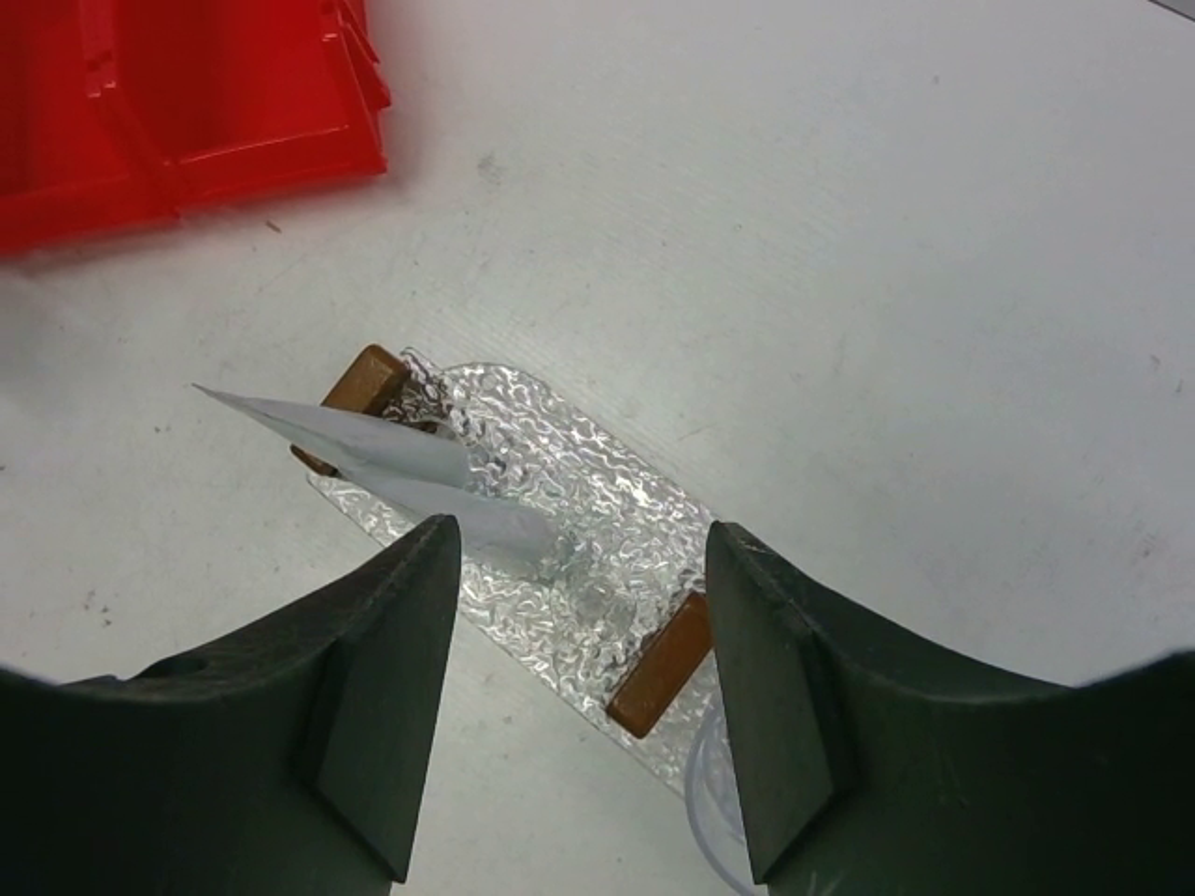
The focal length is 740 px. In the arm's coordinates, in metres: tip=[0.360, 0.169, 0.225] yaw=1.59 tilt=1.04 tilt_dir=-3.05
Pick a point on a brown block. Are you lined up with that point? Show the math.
Brown block: pixel (674, 654)
Spot straight below the gripper: (637, 557)
Gap right in the picture ≈ 0.018 m
Gap up in the picture ≈ -0.038 m
Picture right, in the arm's axes = (cos(yaw), sin(yaw)) = (cos(1.59), sin(1.59)) = (-0.019, 1.000)
Picture up, in the arm's axes = (-sin(yaw), cos(yaw)) = (-1.000, -0.019)
Move = gap right × picture right + gap up × picture up = 0.018 × (-0.019, 1.000) + (-0.038) × (-1.000, -0.019) = (0.038, 0.019) m
New position = tip + move = (0.360, 0.169) + (0.038, 0.019) = (0.398, 0.188) m
Length of the move = √(0.038² + 0.019²) = 0.042 m
Lined up (within 0.02 m)? 0.042 ≥ 0.02, so no
